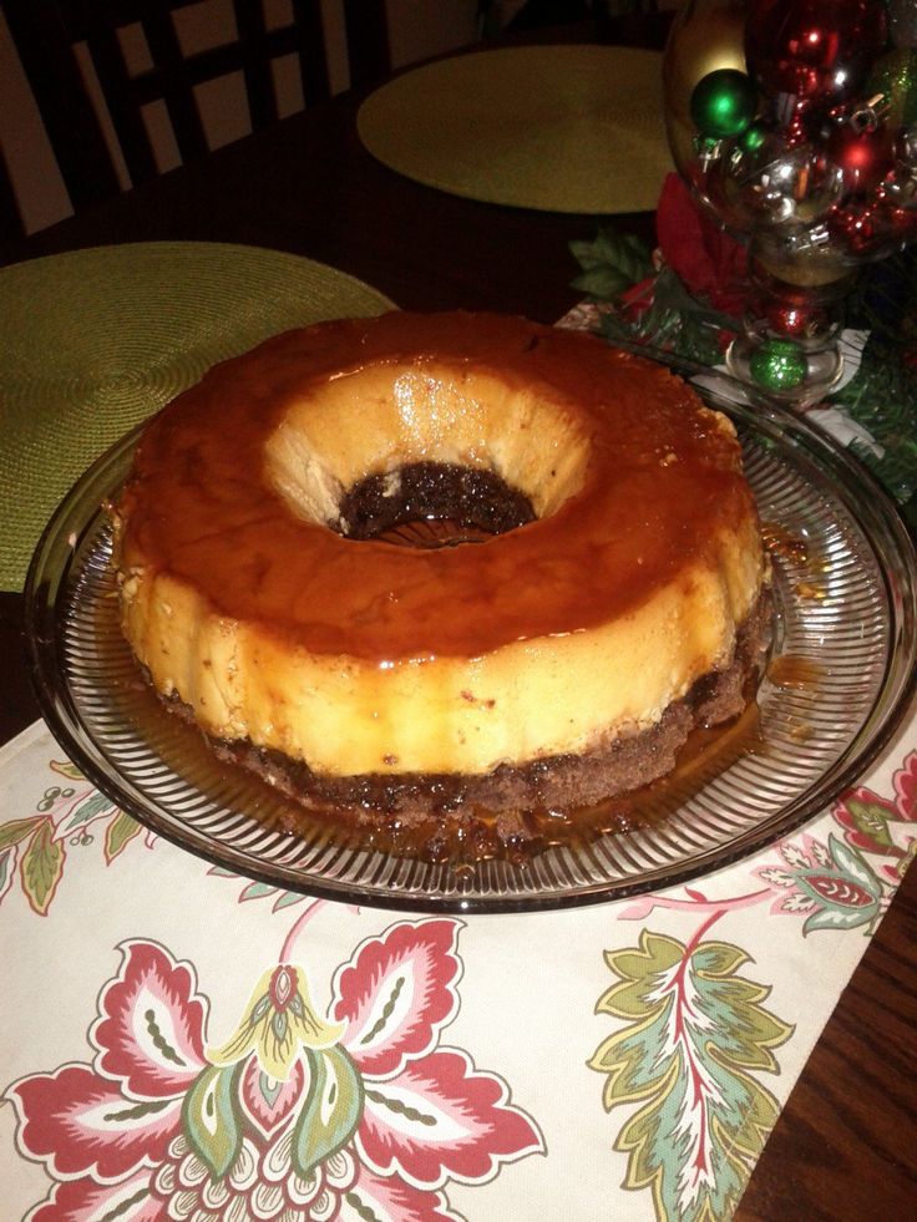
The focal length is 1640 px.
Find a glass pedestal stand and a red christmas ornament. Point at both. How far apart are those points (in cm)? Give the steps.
Glass pedestal stand: at (791, 320), depth ≈ 98.0 cm
Red christmas ornament: at (861, 156), depth ≈ 86.7 cm
Offset in the image plane ≈ 6.8 cm
Depth offset = 98.0 - 86.7 = 11.3 cm
Distance = √(offset in the image plane² + depth offset²) = √(6.8² + 11.3²) = 13.2 cm
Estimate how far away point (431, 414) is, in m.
0.93
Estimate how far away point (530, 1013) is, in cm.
72.9
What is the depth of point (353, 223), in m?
1.23
